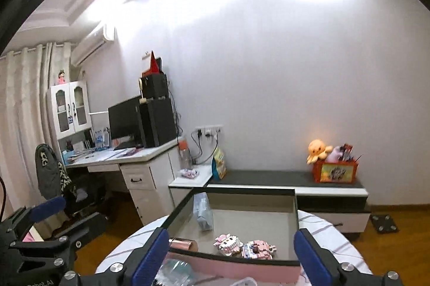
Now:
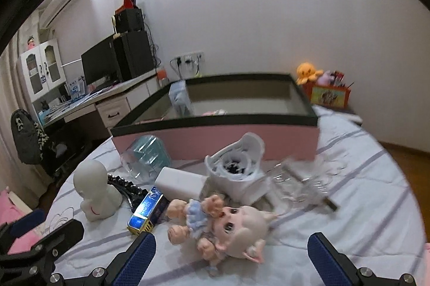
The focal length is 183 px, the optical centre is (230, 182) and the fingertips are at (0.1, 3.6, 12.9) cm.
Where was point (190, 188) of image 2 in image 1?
out of view
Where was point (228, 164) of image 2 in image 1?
out of view
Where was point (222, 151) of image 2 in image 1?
out of view
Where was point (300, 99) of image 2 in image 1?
[296, 223]
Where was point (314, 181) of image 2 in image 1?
out of view
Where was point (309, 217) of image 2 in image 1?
out of view
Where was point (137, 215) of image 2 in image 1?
out of view
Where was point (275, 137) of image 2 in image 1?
[269, 271]
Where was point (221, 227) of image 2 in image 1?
out of view
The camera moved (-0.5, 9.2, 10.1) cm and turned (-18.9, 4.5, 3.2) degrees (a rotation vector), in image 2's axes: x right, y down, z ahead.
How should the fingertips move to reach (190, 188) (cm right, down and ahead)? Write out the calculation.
Same point in image 1: out of view, so can't triangulate
Depth ≈ 14.3 cm
Right of the camera = (x - centre x) · depth / focal length = (190 - 230) · 14.3 / 183 = -3.1 cm
Down from the camera = (y - centre y) · depth / focal length = (188 - 182) · 14.3 / 183 = 0.5 cm
From the fingertips = (right, down, depth) - fingertips = (-3.1, 0.5, 14.3) - (0.1, 3.6, 12.9) = (-3.2, -3.1, 1.4) cm
Between the fingers? no
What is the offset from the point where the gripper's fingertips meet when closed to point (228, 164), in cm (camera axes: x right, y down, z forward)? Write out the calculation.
Same point in image 1: out of view, so can't triangulate
Depth ≈ 16.6 cm
Right of the camera = (x - centre x) · depth / focal length = (228 - 230) · 16.6 / 183 = -0.2 cm
Down from the camera = (y - centre y) · depth / focal length = (164 - 182) · 16.6 / 183 = -1.6 cm
From the fingertips = (right, down, depth) - fingertips = (-0.2, -1.6, 16.6) - (0.1, 3.6, 12.9) = (-0.3, -5.2, 3.7) cm
Between the fingers? no
